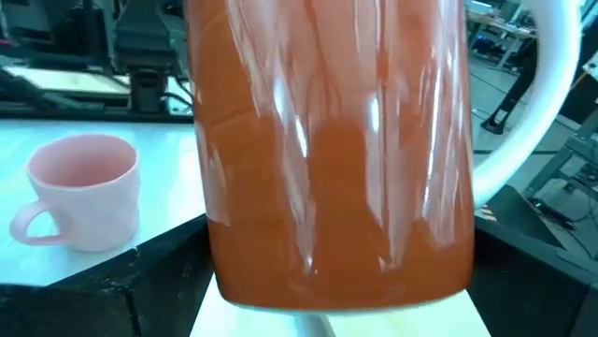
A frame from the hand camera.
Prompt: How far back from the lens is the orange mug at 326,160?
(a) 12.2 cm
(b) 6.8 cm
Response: (b)

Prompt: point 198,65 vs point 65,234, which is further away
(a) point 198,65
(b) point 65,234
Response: (b)

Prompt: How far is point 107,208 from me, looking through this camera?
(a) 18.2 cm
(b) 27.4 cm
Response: (b)

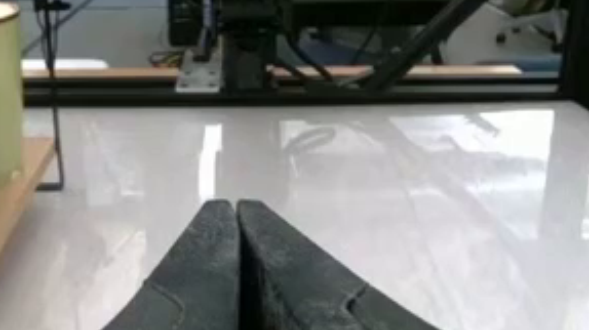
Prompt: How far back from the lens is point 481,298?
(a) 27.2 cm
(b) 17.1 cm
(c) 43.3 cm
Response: (c)

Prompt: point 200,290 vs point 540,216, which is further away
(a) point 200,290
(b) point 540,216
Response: (b)

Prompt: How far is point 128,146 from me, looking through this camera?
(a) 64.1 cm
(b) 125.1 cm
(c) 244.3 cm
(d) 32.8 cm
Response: (a)

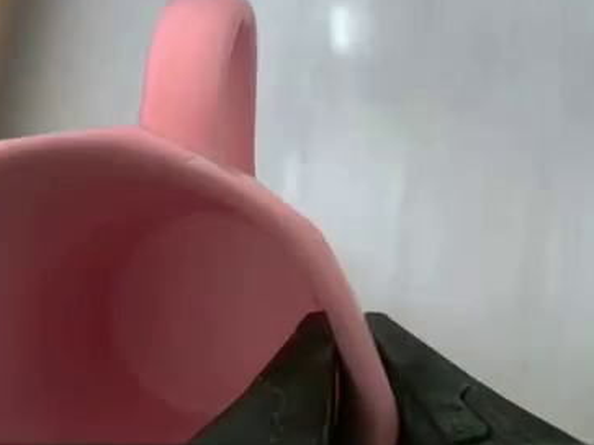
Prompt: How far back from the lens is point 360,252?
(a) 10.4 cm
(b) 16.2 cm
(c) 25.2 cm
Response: (c)

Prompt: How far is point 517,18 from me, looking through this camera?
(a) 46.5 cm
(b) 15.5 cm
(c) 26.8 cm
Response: (c)

